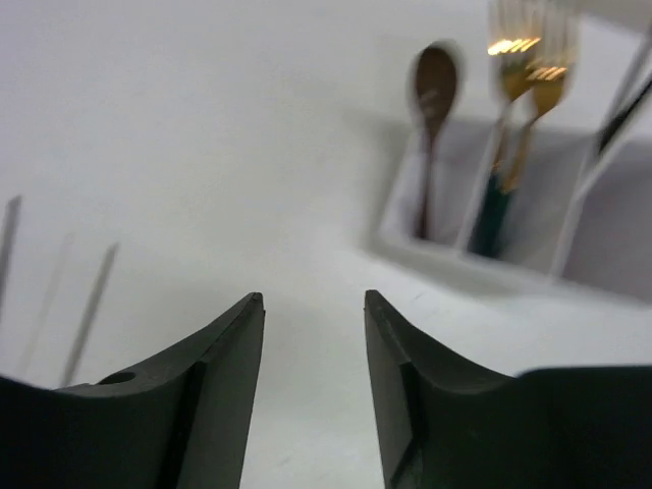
Estimate the camera's range to the surface at x=147, y=302. [m]

Its depth is about 0.335 m.

Please tell me the depth of the surface at x=238, y=243 as seen from the camera. [m]

0.340 m, roughly.

Would you say the surface at x=189, y=379 sits under 0.1 m away from the camera? (yes/no)

yes

Give the depth of the surface at x=8, y=350 relative to the camera. [m]

Somewhere near 0.330 m.

Which of the two, the surface at x=539, y=169 or the surface at x=383, y=289, is further from the camera?

That's the surface at x=383, y=289.

What's the camera depth reading for the surface at x=210, y=16? [m]

Depth: 0.354 m.

how far the surface at x=147, y=302 from the surface at x=210, y=16
[m]

I get 0.256 m.

